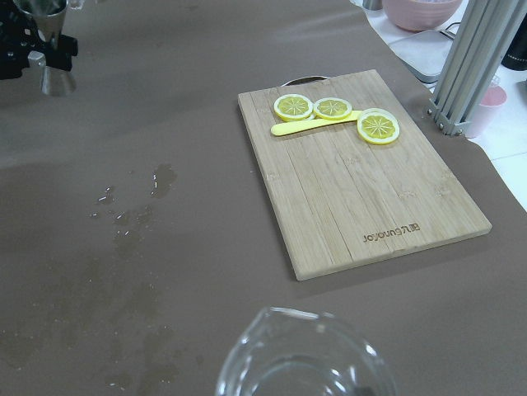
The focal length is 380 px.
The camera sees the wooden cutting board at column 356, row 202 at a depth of 47 cm.
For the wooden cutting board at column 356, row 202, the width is 24 cm.
